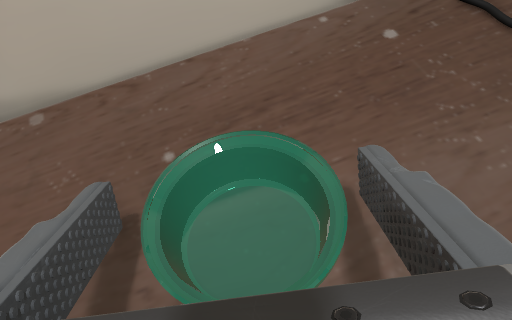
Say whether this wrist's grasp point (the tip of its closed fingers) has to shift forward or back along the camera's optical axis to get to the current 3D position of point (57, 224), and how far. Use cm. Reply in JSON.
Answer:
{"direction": "back", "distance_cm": 4.3}

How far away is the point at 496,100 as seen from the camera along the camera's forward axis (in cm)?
26.4

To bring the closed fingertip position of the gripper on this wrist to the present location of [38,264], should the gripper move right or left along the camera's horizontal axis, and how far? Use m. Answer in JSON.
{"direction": "left", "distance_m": 0.056}

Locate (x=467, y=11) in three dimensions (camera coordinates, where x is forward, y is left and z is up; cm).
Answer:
(31.9, -16.6, 11.7)

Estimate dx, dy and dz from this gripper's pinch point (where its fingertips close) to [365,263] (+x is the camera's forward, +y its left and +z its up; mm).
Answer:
(26, -66, -41)

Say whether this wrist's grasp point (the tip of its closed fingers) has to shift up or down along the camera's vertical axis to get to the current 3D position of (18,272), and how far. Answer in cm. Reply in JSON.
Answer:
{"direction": "down", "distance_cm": 1.9}

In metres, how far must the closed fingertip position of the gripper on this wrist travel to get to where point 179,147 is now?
0.098

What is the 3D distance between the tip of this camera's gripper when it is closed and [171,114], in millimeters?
124

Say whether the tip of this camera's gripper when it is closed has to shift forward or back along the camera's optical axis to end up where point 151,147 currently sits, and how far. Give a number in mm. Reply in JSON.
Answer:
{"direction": "forward", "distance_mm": 88}

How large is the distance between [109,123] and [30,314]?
0.194 m

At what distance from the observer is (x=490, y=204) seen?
0.223 m

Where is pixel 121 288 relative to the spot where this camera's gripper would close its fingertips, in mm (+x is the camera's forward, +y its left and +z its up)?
(33, 63, -56)

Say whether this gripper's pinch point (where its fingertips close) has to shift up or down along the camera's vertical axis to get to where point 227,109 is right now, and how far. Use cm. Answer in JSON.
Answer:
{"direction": "up", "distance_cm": 4.9}

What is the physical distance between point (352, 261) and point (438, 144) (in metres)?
0.095

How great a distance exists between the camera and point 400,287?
0.231 feet

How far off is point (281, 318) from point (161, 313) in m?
0.022

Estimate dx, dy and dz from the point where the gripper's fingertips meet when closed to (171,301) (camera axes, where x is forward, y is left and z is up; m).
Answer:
(0.025, 0.035, -0.060)

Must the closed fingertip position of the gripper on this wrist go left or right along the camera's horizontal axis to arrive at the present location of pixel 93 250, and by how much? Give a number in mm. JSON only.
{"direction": "left", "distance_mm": 54}

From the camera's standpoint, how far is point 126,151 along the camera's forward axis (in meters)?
0.273

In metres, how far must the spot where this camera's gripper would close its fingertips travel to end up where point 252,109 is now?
0.110
